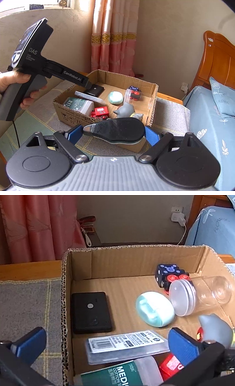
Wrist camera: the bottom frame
I want to know how far the mint oval case @ <153, 308> is from the camera. Reply in plain English.
Answer:
Approximately 28.0 cm.
What's the distance to the open cardboard box @ <79, 263> from the camera position? Reply in plain English.
Answer:
About 31.5 cm from the camera.
Depth to the grey checked cloth @ <12, 313>, please. Reply in plain English.
Answer:
Depth: 28.5 cm.
